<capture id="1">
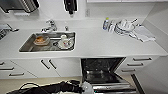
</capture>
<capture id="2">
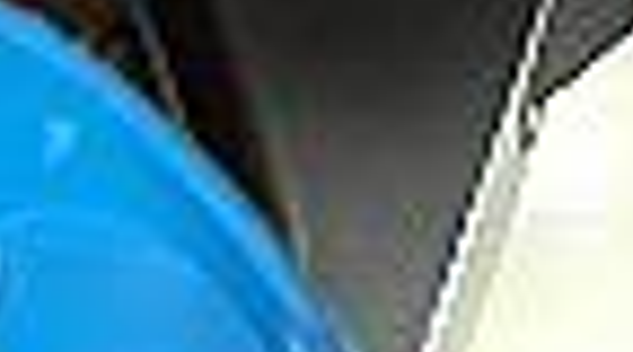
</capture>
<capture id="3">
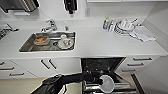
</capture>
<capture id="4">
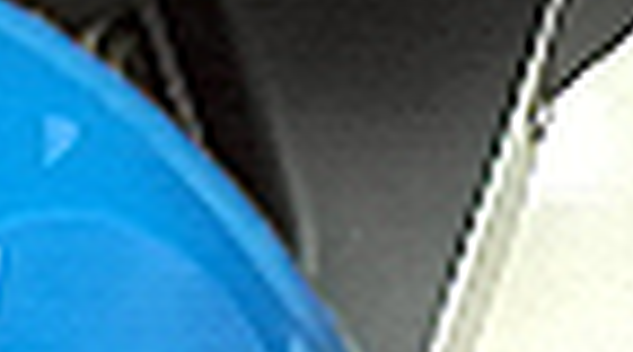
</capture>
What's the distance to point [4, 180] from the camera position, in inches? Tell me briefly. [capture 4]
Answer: The depth is 6.6 inches.
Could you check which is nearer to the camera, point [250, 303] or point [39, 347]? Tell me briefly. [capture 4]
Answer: Point [250, 303] is nearer the lens.
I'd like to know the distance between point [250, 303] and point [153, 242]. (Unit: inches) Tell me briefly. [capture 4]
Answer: Close to 1.2 inches.
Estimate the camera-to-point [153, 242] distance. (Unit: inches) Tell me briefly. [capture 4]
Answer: Maybe 6.6 inches.
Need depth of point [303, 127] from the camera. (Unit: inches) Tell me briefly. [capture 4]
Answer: Looks like 16.8 inches.
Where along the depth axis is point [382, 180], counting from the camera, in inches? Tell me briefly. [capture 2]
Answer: 16.5 inches from the camera.
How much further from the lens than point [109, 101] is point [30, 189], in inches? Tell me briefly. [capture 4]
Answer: It's 1.5 inches farther away.
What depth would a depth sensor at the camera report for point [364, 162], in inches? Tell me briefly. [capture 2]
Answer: 16.6 inches, roughly.
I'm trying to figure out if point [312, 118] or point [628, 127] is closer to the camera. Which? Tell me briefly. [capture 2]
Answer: Closer: point [312, 118]
